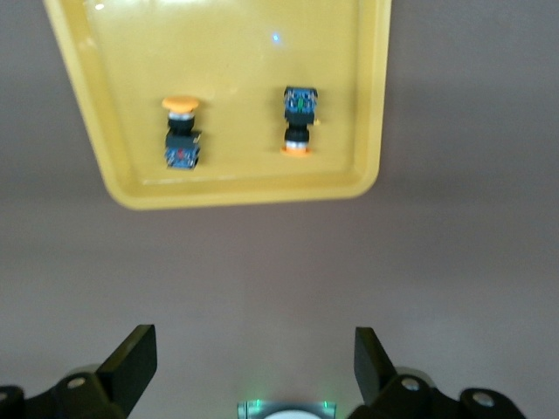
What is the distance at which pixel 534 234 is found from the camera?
482 millimetres

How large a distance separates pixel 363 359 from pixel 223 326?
0.47 metres

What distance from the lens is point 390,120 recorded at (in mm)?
406

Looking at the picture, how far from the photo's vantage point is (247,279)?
0.52m

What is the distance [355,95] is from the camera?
0.39 meters

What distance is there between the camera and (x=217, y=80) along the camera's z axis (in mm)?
384

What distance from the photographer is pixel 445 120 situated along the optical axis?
0.41 metres

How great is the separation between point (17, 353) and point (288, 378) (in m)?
0.49

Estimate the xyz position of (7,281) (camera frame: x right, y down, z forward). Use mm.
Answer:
(-425, 109, 518)

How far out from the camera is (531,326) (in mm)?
569

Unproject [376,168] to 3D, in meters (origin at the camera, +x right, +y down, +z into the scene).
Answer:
(0.114, -0.051, 0.410)

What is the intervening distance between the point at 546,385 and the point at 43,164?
928 millimetres

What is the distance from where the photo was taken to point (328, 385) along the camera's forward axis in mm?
640

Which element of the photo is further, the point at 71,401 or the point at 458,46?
the point at 458,46

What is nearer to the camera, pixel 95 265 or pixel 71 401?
pixel 71 401

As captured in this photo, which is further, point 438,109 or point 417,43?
point 438,109

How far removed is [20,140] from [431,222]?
0.55 m

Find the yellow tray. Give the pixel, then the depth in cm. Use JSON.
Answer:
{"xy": [237, 70], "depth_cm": 37.9}
